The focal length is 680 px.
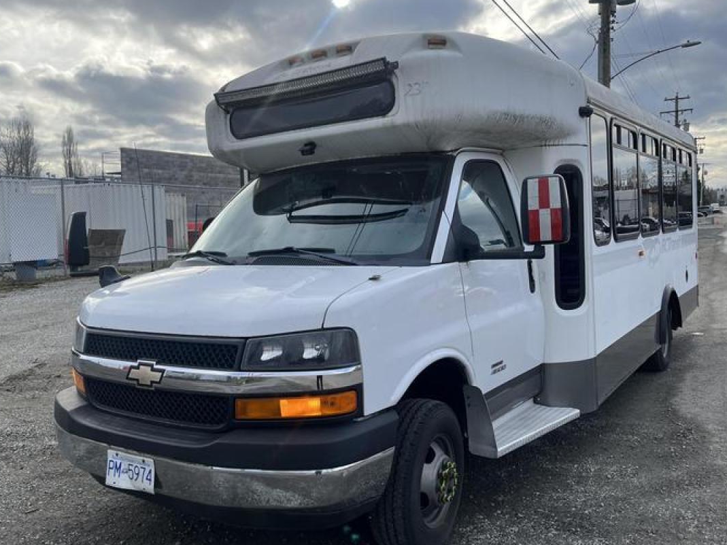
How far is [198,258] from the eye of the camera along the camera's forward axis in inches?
165

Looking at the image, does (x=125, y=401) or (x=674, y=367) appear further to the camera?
(x=674, y=367)

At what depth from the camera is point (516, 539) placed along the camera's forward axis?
372cm

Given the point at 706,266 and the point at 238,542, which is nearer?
the point at 238,542

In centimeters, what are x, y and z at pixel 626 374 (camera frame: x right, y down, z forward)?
(230, 89, 602)

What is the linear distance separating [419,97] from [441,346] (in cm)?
139

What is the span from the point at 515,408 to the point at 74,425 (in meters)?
2.72

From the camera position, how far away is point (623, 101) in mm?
6019

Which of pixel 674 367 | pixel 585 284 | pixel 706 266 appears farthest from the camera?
pixel 706 266

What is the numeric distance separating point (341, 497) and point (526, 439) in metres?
1.59

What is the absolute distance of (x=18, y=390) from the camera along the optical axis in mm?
6851

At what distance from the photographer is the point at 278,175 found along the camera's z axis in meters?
4.60

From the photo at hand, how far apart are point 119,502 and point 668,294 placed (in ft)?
19.4

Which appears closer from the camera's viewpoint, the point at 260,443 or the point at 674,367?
the point at 260,443

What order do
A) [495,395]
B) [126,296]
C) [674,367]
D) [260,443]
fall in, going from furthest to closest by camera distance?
[674,367] → [495,395] → [126,296] → [260,443]

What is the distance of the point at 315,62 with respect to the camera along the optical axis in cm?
428

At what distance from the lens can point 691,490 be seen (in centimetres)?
435

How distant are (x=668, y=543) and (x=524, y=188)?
6.68 ft

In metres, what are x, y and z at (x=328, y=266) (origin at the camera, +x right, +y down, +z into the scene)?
(-0.18, -0.03, 3.54)

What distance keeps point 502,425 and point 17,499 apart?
3083mm

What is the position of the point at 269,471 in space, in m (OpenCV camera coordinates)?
(-0.39, 0.82, 2.82)

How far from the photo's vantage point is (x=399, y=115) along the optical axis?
3.84 meters

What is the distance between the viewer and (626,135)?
601 cm
